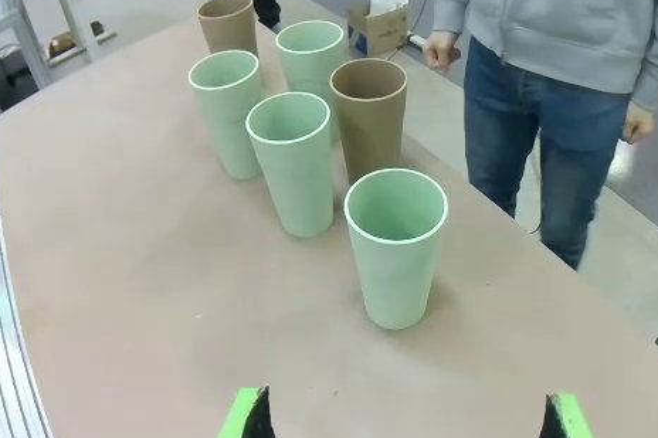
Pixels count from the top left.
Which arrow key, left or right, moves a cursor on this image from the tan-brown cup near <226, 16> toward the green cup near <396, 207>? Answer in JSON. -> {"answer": "right"}
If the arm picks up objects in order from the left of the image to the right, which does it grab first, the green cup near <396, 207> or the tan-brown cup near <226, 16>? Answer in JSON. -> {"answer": "the tan-brown cup"}
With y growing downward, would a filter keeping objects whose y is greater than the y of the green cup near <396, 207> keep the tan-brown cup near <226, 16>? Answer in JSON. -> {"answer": "no"}
